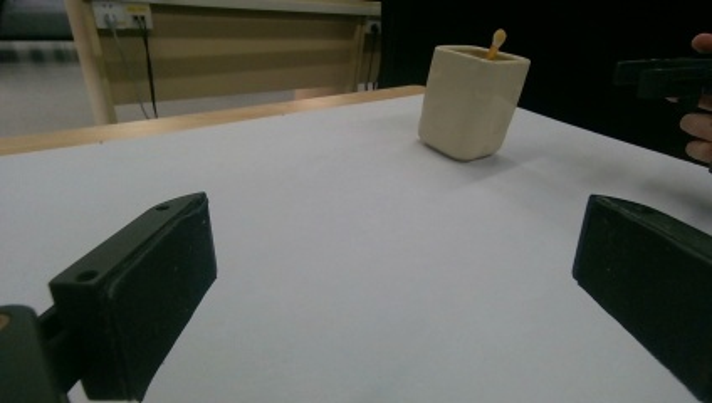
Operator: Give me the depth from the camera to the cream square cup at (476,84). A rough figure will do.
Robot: 0.36 metres
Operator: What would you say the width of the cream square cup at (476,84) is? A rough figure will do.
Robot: 0.10 metres
